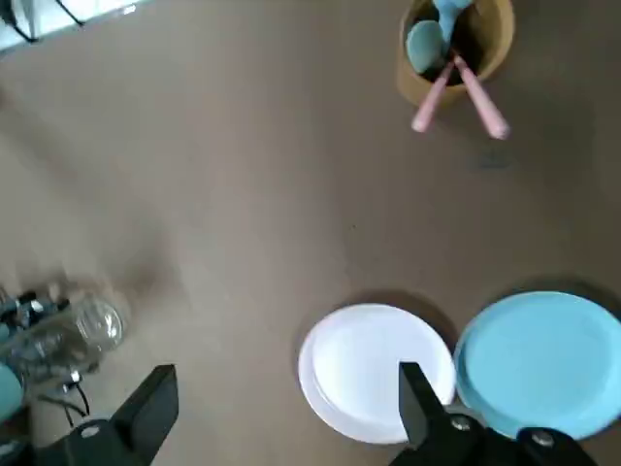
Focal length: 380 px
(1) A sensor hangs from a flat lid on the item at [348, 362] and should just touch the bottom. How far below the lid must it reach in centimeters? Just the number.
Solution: 1.2
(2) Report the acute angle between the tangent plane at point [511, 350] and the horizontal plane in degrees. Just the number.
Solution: 2
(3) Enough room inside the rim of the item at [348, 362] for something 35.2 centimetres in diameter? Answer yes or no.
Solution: no
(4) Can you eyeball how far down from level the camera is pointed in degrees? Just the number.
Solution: 73
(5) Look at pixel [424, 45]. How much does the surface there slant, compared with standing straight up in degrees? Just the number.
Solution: 35
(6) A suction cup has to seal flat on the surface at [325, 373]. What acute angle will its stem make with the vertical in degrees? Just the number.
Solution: 1
